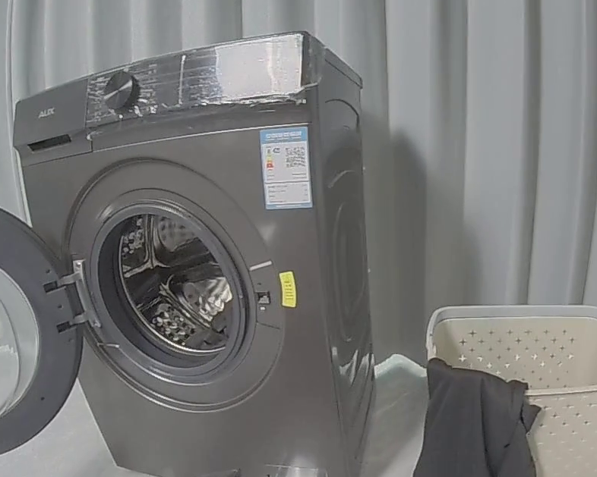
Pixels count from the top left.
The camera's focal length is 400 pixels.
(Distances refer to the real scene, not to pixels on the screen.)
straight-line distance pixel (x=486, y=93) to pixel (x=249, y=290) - 80 cm
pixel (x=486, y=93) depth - 94 cm
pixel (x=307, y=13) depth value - 104 cm
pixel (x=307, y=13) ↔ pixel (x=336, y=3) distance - 11 cm
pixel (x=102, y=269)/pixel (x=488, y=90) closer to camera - pixel (x=102, y=269)
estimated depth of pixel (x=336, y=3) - 96 cm
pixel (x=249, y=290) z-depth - 63 cm
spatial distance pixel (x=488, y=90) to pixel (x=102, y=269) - 99 cm
